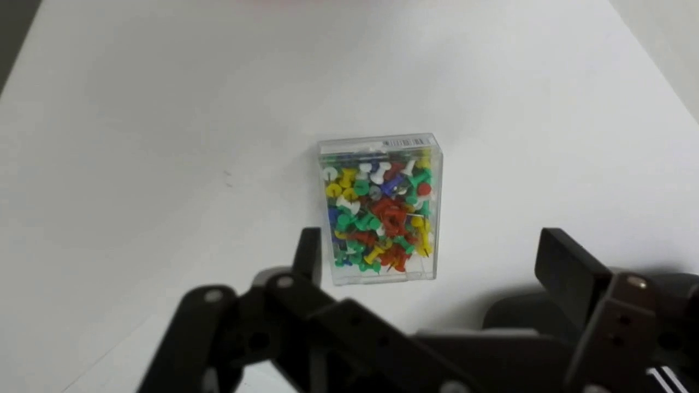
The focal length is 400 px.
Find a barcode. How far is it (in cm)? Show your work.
Location: (403, 143)
Edge pixels: (383, 144), (426, 141)
Span in the image = √((426 − 383)² + (144 − 141)²) = 43 px
Real span ≈ 2.4 cm
Depth = focal length × real span ÷ span in the image = 400 × 2.4 ÷ 43 = 22.3 cm
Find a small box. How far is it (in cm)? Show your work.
Location: (381, 209)
Edge pixels: (327, 213), (440, 205)
Span in the image = √((440 − 327)² + (213 − 205)²) = 113 px
Real span ≈ 6.6 cm
Depth = focal length × real span ÷ span in the image = 400 × 6.6 ÷ 113 = 23.4 cm
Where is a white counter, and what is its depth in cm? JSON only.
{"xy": [164, 136], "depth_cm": 22.7}
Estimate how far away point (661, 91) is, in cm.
22.2
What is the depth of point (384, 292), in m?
0.30
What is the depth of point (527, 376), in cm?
8.3
